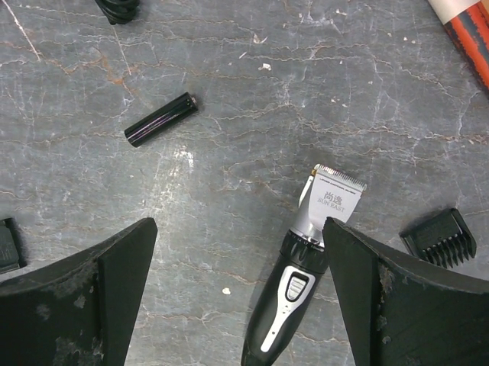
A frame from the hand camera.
The battery at [182, 107] is roughly 1.7cm across.
The distance between the lens and the small black ribbed comb attachment is 24.5cm.
Judging from the image, the battery at [182, 107] is about 6.7cm long.
